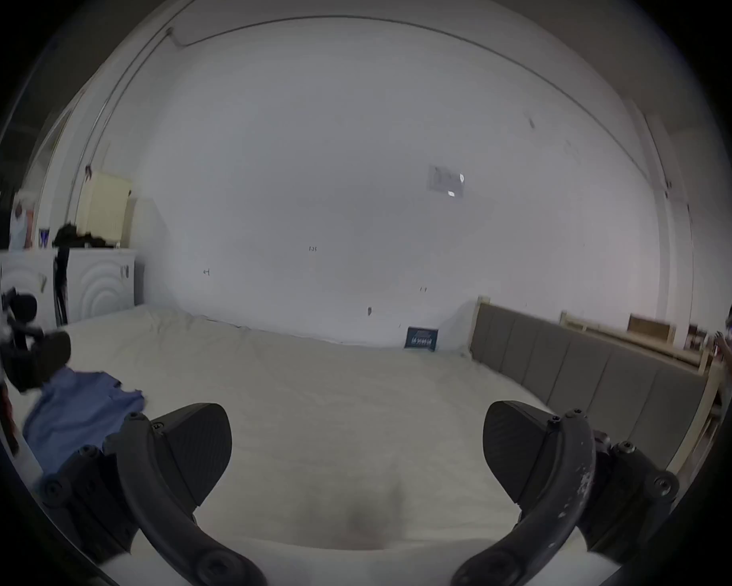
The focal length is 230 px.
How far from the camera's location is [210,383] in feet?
1.719

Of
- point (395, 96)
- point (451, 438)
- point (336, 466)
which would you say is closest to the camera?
point (336, 466)

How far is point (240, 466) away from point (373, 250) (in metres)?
1.067

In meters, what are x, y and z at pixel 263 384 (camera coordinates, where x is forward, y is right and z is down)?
(0.597, -0.307, 0.274)

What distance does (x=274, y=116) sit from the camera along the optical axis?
104.7 centimetres

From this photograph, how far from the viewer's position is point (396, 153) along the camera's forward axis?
1122mm

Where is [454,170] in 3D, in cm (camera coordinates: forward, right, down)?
(114.8, 52.5, -71.9)

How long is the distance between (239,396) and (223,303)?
832 mm

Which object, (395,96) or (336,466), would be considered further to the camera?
(395,96)

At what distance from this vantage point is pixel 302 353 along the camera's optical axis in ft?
3.007

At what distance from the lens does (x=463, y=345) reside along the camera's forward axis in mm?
1220

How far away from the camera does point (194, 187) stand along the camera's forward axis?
1064mm

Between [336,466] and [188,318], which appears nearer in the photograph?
[336,466]

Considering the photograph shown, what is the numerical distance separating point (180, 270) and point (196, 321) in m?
0.429

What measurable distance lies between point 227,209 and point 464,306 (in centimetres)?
148.5

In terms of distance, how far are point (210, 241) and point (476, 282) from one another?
1578 mm

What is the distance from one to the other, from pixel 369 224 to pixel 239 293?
813 mm

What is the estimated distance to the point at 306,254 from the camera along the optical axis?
1153 mm

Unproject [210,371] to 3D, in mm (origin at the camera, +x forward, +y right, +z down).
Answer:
(577, -491, 249)

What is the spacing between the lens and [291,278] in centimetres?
115.9

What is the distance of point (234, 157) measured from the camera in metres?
1.064

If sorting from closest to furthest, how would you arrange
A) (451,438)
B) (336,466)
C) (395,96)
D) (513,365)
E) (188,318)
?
1. (336,466)
2. (451,438)
3. (513,365)
4. (188,318)
5. (395,96)

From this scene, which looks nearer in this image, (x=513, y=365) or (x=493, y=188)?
(x=513, y=365)
